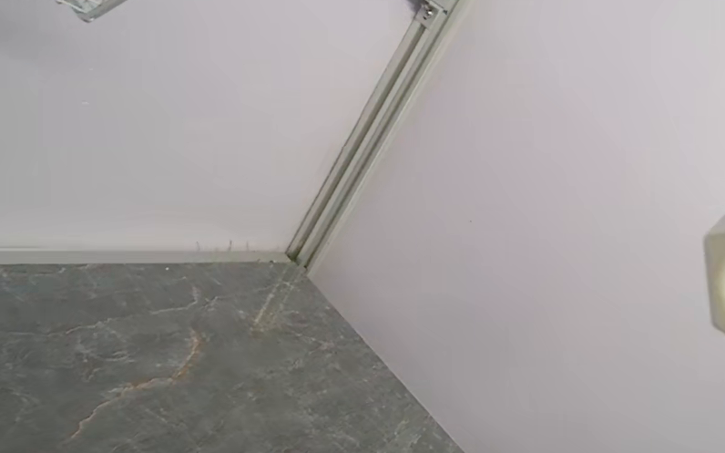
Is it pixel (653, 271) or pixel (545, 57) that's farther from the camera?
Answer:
Pixel (545, 57).
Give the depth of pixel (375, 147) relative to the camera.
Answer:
Approx. 87.2 centimetres.
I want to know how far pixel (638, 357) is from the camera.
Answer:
Approx. 63.4 centimetres.
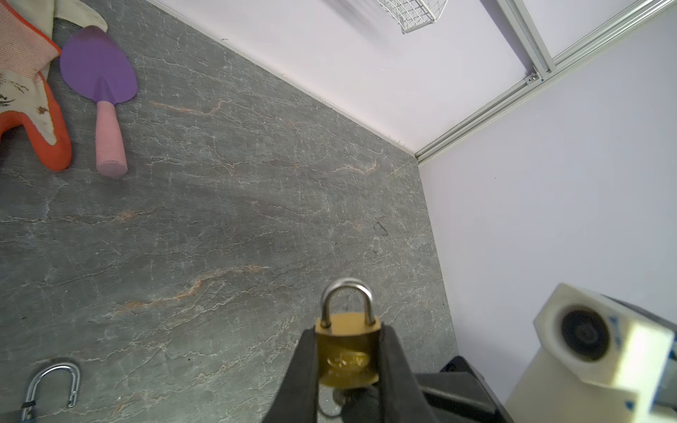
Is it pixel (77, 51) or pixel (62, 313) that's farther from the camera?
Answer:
Pixel (77, 51).
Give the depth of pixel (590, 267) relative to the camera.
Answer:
Approx. 48.7 centimetres.
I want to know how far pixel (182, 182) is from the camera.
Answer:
Approx. 33.9 centimetres.
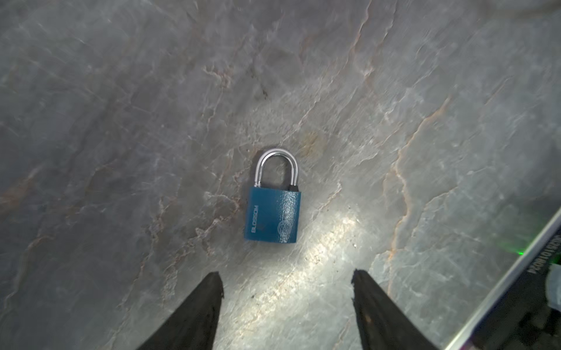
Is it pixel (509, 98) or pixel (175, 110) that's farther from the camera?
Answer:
Pixel (509, 98).
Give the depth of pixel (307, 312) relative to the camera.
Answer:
Approx. 15.0 centimetres.
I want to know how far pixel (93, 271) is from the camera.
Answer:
Approx. 13.5 centimetres.
